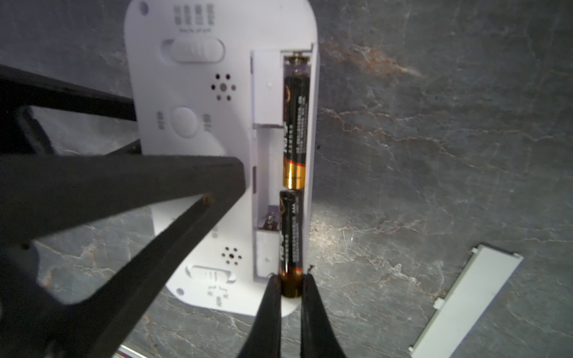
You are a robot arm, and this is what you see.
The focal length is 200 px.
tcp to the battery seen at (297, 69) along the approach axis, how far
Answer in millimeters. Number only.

20

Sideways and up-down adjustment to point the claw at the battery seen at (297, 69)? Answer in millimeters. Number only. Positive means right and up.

3, 87

